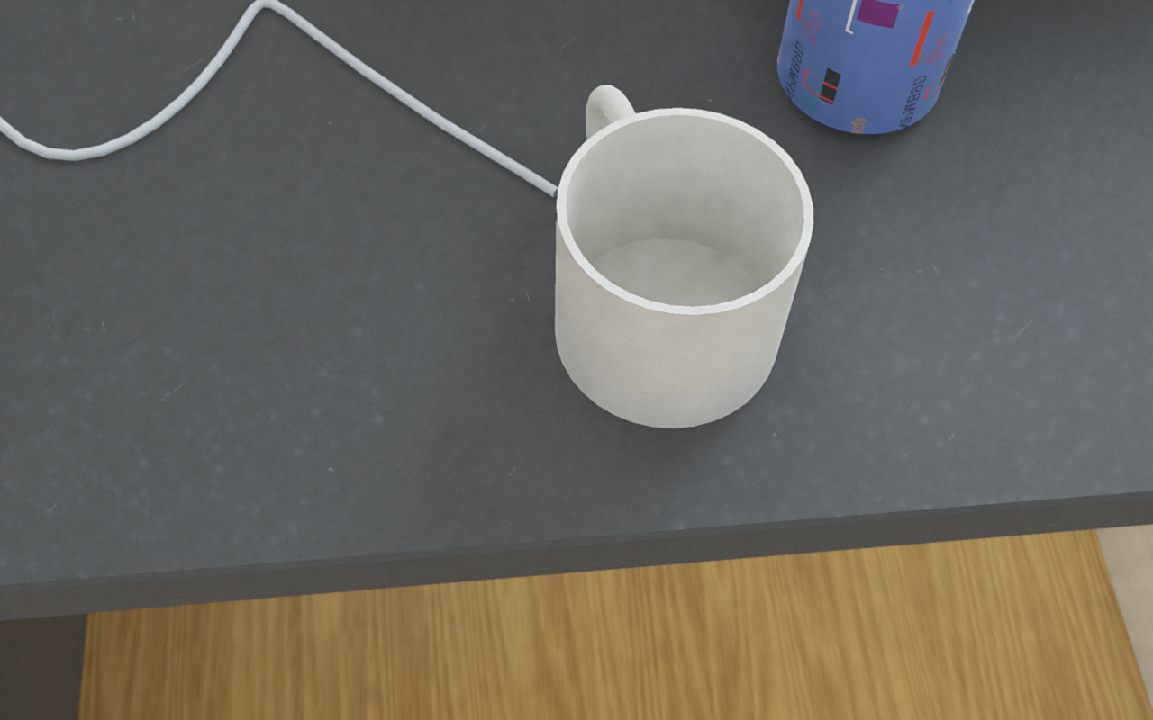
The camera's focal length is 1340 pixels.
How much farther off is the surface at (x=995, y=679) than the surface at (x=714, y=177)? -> 85.3 cm.
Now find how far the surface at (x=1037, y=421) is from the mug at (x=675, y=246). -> 15.3 cm.
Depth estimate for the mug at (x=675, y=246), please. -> 53.3 cm.
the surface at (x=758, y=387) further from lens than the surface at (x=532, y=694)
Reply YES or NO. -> NO.
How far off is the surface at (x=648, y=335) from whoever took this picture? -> 44.3 cm.
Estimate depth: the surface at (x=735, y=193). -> 49.7 cm.
